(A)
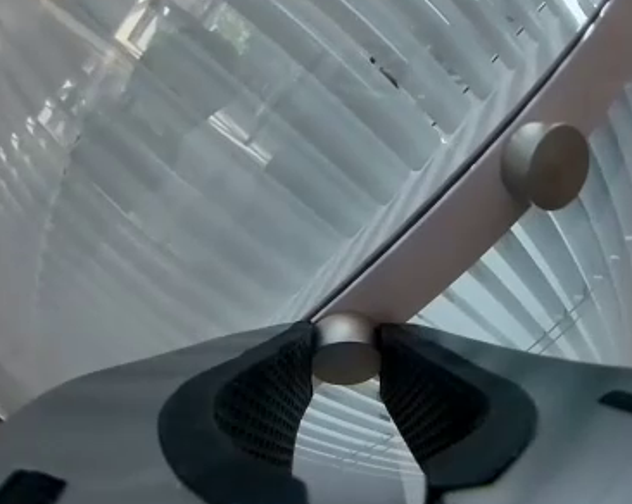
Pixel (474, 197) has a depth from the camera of 3.5 in.
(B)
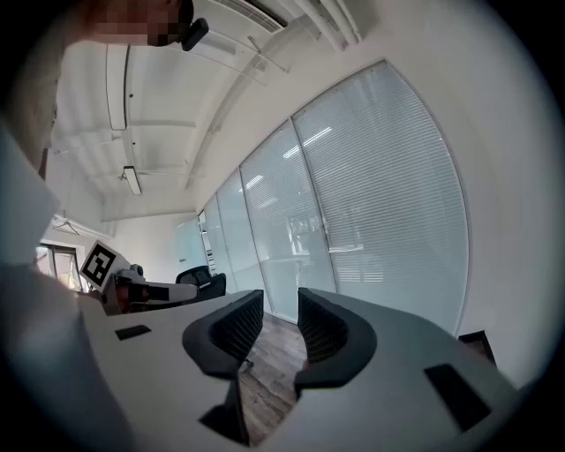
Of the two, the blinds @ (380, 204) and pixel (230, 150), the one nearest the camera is the blinds @ (380, 204).
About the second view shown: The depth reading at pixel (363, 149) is 33.3 in.
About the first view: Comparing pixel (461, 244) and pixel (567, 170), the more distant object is pixel (461, 244).
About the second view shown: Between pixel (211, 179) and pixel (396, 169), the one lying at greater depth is pixel (211, 179).
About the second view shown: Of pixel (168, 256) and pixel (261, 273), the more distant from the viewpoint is pixel (168, 256).
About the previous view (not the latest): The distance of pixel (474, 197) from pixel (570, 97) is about 2.3 in.
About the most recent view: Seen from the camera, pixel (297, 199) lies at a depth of 51.6 in.
